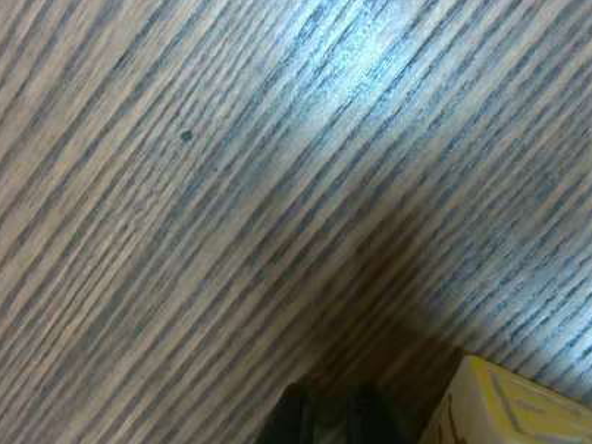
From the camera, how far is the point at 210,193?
0.321 feet

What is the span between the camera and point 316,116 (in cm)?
9.2

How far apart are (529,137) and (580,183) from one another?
1.2 cm

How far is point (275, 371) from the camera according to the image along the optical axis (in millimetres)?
99

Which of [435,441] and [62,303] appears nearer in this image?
[435,441]

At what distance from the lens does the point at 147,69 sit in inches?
3.86

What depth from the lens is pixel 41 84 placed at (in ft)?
0.34

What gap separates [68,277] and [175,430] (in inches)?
1.61

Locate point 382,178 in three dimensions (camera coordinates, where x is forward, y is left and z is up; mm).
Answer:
(91, -17, 8)

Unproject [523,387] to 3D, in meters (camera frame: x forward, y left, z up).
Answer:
(0.083, -0.041, -0.030)

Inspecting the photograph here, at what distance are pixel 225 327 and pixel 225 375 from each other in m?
0.01

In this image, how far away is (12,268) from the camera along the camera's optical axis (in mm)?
109

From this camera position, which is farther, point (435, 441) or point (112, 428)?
point (112, 428)

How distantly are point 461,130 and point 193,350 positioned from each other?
0.231 ft

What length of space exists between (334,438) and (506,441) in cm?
4.3

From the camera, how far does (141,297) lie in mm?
103

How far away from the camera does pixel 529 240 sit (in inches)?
3.39

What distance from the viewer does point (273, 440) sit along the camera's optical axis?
0.07 metres

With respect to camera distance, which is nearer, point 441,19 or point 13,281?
point 441,19

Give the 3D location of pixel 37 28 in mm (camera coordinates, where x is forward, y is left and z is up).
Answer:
(102, 53, 40)

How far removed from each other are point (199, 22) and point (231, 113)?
1.8cm
